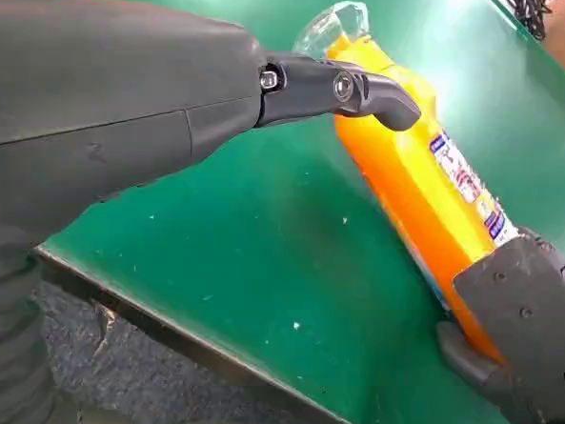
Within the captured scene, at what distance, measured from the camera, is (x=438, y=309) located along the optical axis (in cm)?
32.7

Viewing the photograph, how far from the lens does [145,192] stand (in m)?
0.251

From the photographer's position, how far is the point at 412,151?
0.853 feet

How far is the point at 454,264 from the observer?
0.264 m

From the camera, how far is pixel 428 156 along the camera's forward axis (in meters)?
0.259
